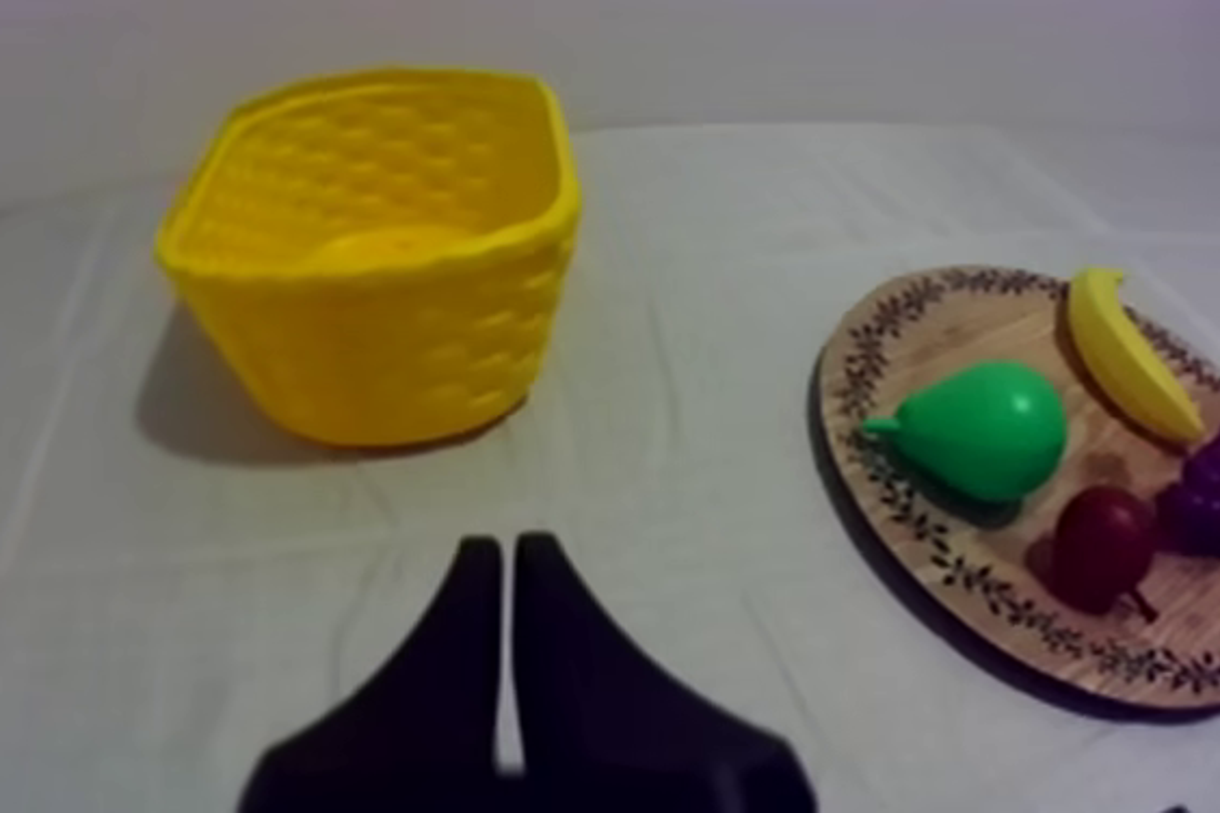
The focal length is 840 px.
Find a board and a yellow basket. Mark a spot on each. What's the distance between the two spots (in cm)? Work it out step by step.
Board: pixel (942, 321), depth ≈ 45.4 cm
Yellow basket: pixel (340, 314), depth ≈ 33.6 cm
Gap in the image plane ≈ 33.4 cm
Depth gap = 45.4 − 33.6 = 11.8 cm
Straight-line distance = √(gap in the image plane² + depth gap²) = √(33.4² + 11.8²) = 35.4 cm
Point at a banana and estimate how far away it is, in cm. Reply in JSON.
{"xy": [1134, 377], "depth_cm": 37.7}
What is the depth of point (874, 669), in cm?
30.0
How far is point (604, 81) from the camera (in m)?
0.659
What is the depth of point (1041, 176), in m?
0.625
